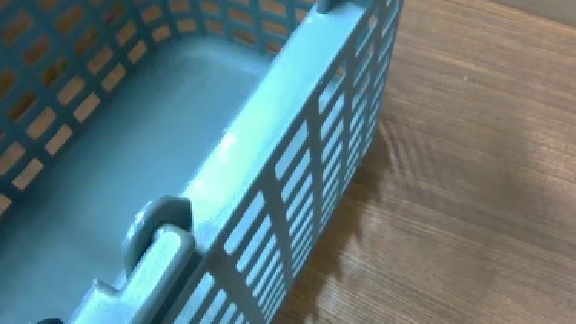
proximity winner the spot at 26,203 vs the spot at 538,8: the spot at 26,203
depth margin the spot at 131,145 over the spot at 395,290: 3.0 inches
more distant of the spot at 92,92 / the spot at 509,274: the spot at 92,92
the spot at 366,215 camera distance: 16.3 inches
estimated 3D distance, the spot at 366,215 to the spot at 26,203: 11.0 inches
